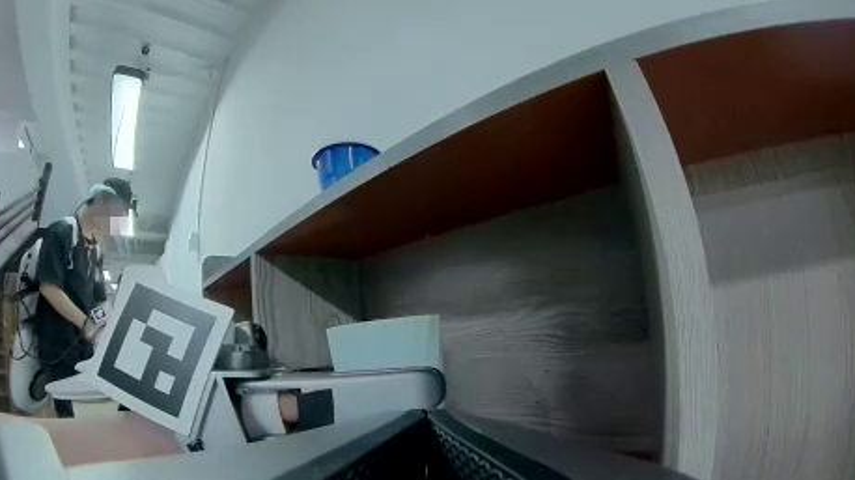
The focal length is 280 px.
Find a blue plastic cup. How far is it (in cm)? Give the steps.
Pixel: (342, 161)
Endpoints: (314, 175), (363, 142)
Apparent size = sqrt((363 - 314)^2 + (175 - 142)^2) = 59 px
Real size ≈ 5.5 cm
Depth = focal length * real size / apparent size = 280 * 5.5 / 59 = 26.1 cm
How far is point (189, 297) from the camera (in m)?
0.11
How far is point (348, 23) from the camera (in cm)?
43.4
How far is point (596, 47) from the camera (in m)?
0.08
